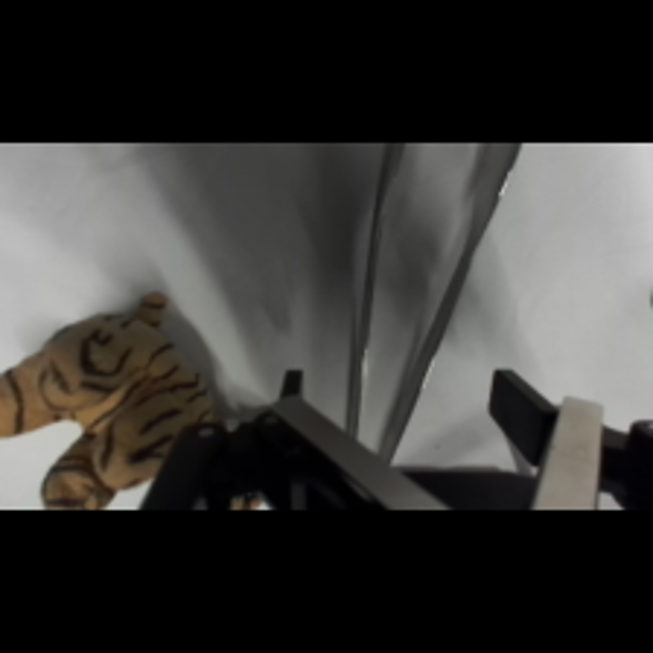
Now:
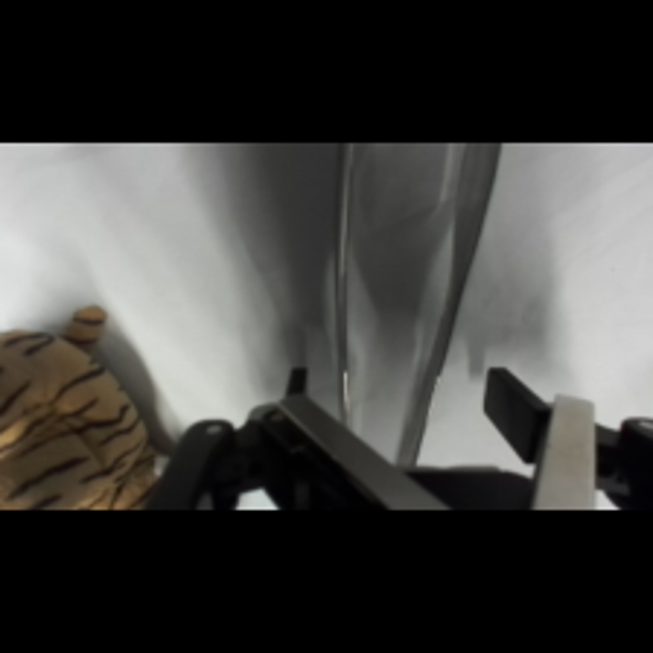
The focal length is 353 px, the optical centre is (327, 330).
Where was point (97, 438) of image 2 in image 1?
[184, 397]
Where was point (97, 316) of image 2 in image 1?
[160, 301]
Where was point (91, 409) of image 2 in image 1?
[175, 373]
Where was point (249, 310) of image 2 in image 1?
[293, 281]
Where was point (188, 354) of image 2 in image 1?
[242, 327]
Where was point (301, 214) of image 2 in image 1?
[332, 192]
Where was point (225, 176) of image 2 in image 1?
[265, 166]
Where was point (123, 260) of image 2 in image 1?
[181, 249]
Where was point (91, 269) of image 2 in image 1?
[153, 260]
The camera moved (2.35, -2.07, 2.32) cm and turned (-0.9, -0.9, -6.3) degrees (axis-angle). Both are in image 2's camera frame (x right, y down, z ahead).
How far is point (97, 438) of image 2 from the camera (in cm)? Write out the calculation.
In image 1: (184, 397)
Lens distortion: small
Corrected for the turn = (184, 397) rotated by (0.9, 0.9, 6.3) degrees = (185, 375)
Shift in x = 185 - 97 = 88 px
Pixels from centre = 185 - 327 = -142 px
Depth = (focal length · move right - pixels from centre · move ahead) / shift = (353 · 2.35 - (-142) · 2.32) / 88 = (829.55 - (-329.44)) / 88 = 1158.99 / 88 = 13.2 cm
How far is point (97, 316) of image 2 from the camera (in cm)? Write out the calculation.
In image 1: (160, 301)
Lens distortion: small
Corrected for the turn = (160, 301) rotated by (0.9, 0.9, 6.3) degrees = (171, 278)
Shift in x = 171 - 97 = 74 px
Pixels from centre = 171 - 327 = -156 px
Depth = (focal length · move right - pixels from centre · move ahead) / shift = (353 · 2.35 - (-156) · 2.32) / 74 = (829.55 - (-361.92)) / 74 = 1191.47 / 74 = 16.1 cm
